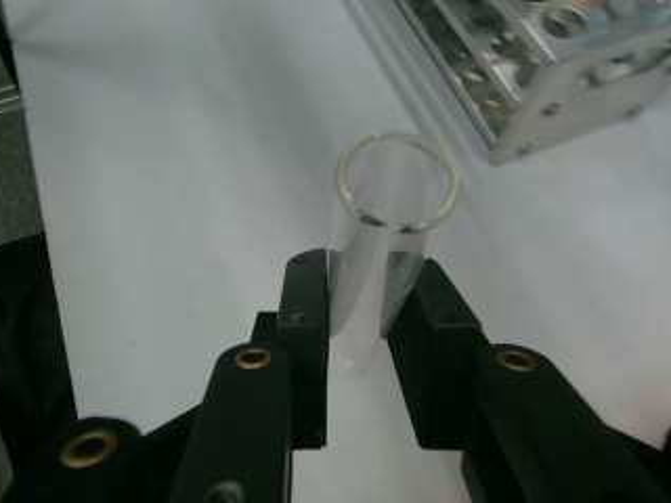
How far off is pixel [133, 40] from whoever took this picture?
[a] 29.0 cm [b] 14.6 cm
=> a
Depth-wise, pixel [648, 137] or pixel [569, 296]: which comes first?
[a] pixel [569, 296] [b] pixel [648, 137]
=> a
what's the real distance pixel [569, 296] to pixel [133, 40]
[a] 47.1 cm [b] 30.0 cm [c] 116.6 cm [d] 74.1 cm
=> b
How far away does pixel [579, 216] sit from the point where this was shot?
[a] 47.7 cm [b] 6.2 cm [c] 12.3 cm [d] 24.2 cm
=> d
Compute the depth of pixel [489, 279] in camera coordinates.
[a] 22.8 cm [b] 46.1 cm
=> a
Let me know the depth of pixel [170, 53].
[a] 28.6 cm [b] 18.7 cm [c] 67.2 cm [d] 43.9 cm
=> a
distance camera pixel [477, 302]
[a] 6.8 cm [b] 22.3 cm [c] 12.3 cm
=> b
